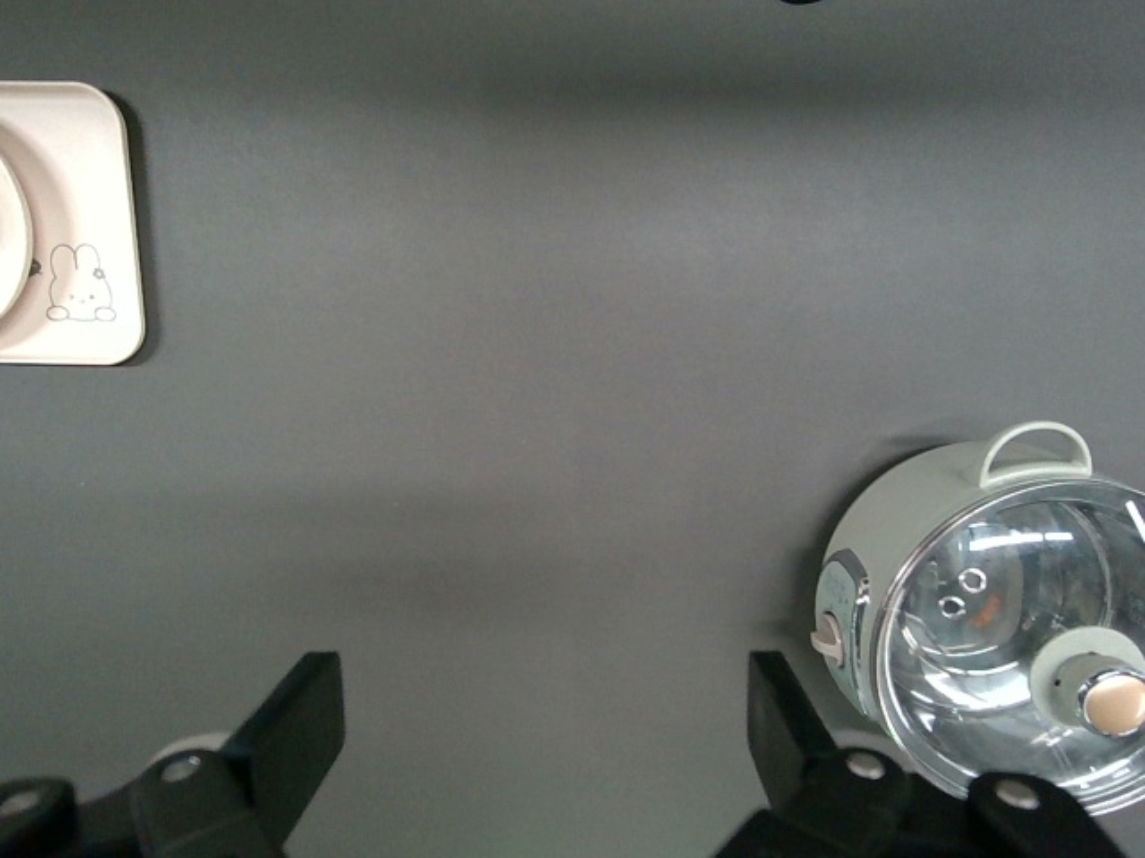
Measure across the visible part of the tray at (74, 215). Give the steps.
Physical size ~ 22.4 cm
Edges: (73, 83), (73, 365)
Size in the image = 365 - 83 = 282 px
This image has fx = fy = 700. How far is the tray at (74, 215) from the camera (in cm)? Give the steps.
Distance = focal length * physical size / size in the image = 700 * 22.4 / 282 = 55.6 cm
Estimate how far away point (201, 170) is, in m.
0.55
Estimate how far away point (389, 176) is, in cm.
54.7
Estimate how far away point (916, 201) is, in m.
0.53
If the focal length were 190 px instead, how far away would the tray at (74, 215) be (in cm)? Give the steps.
Distance = focal length * physical size / size in the image = 190 * 22.4 / 282 = 15.1 cm
